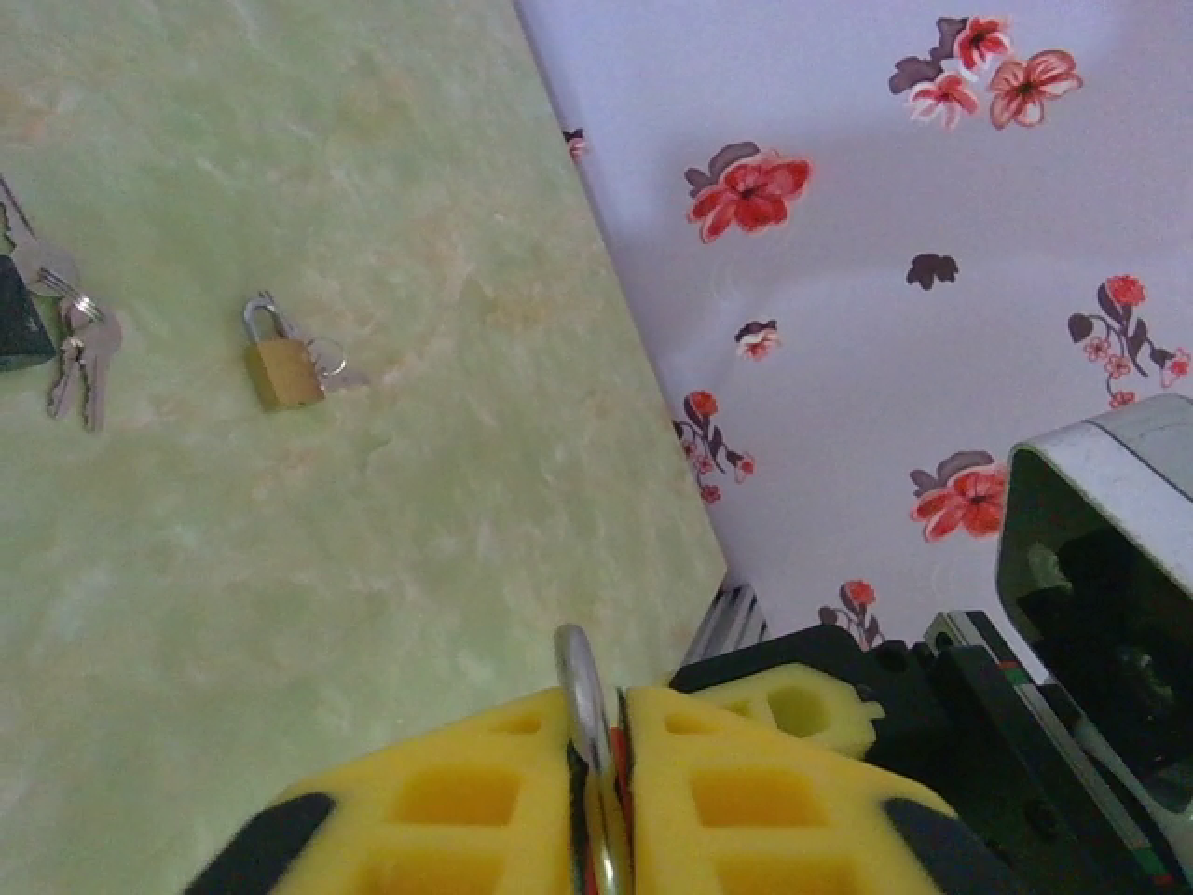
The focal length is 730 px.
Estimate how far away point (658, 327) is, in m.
0.75
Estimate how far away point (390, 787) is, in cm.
6.4
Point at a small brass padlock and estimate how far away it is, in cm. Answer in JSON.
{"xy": [280, 362], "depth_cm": 26.7}
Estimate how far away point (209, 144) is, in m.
0.28
